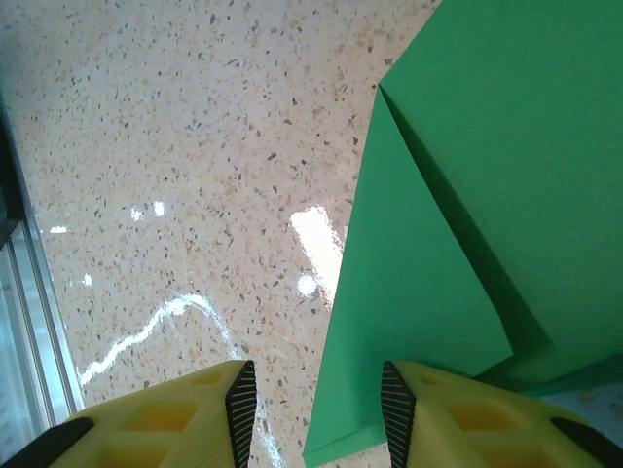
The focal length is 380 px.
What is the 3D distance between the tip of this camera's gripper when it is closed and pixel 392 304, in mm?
27

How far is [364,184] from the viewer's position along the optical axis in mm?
117

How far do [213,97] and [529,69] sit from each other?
0.12 meters

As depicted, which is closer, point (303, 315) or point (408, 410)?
point (408, 410)

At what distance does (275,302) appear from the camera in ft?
0.48

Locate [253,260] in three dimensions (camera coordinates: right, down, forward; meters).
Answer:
(-0.024, 0.009, 0.152)

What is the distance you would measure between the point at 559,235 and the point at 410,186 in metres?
0.04

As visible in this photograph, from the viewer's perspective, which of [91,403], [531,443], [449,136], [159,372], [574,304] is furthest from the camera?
[91,403]

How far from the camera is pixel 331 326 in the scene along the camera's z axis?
0.12m

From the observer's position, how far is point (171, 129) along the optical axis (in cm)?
18.1

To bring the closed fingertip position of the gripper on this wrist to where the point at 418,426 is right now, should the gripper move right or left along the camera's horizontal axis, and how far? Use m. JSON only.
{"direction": "right", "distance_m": 0.017}

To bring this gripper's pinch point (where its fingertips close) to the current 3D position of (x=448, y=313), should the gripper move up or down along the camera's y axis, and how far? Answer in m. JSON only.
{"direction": "up", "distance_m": 0.017}

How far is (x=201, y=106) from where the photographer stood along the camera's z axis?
0.557ft

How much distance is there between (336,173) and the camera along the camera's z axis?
0.433ft

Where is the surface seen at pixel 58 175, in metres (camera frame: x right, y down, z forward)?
(-0.164, -0.040, 0.243)

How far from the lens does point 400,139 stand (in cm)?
11.0

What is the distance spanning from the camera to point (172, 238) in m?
0.18

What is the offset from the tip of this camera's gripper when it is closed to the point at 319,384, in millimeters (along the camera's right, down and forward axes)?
(1, 12, 28)

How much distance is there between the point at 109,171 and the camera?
21.0 cm

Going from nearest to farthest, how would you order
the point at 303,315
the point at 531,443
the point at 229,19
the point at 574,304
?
the point at 531,443, the point at 574,304, the point at 303,315, the point at 229,19

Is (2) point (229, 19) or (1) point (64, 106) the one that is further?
(1) point (64, 106)

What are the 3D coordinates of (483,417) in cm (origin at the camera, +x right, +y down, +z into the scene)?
(3.2, 3.3, 7.0)

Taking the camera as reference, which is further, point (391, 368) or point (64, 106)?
point (64, 106)

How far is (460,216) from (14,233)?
31.7 cm

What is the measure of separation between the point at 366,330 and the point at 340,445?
0.133ft

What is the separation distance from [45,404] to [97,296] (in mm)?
101
